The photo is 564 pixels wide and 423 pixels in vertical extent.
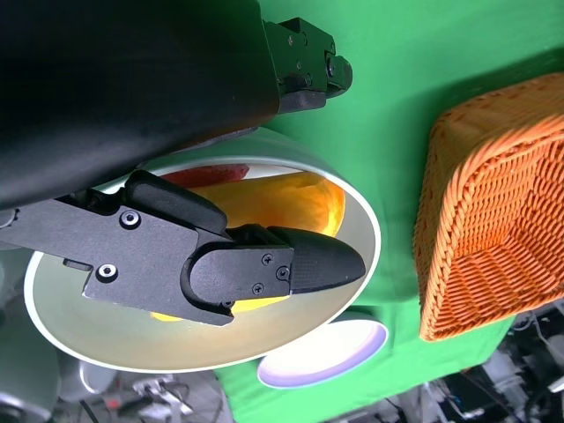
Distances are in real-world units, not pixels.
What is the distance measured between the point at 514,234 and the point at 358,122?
287 millimetres

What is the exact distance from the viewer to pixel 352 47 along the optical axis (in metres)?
0.218

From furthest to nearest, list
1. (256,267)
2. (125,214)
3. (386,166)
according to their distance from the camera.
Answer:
(386,166), (256,267), (125,214)

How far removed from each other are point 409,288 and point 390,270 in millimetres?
68

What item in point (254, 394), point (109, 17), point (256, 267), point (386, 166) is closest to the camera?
point (109, 17)

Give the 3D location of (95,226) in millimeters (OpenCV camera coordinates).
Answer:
(-50, 4, 89)

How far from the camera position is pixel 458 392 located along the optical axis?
9.690ft

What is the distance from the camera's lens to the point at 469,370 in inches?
105.88

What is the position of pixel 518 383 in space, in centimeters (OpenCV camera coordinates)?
(163.6, 121.8, 241.2)

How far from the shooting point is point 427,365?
29.08 inches

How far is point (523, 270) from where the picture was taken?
413 millimetres

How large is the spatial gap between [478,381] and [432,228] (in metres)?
2.932

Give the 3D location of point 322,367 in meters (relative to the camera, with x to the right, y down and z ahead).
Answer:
(0.055, 0.251, 0.553)

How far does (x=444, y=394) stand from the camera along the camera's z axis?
10.161ft

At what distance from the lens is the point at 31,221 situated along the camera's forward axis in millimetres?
82

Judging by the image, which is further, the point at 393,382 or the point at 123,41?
the point at 393,382

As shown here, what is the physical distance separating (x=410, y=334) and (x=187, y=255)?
574 mm

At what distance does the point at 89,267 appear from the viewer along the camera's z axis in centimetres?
9.2

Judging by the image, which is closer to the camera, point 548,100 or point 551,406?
point 548,100

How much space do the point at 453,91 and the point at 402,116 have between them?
0.043 meters

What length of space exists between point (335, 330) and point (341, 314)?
1.91 inches

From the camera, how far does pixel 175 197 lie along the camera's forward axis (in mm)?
102

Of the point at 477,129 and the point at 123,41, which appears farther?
the point at 477,129
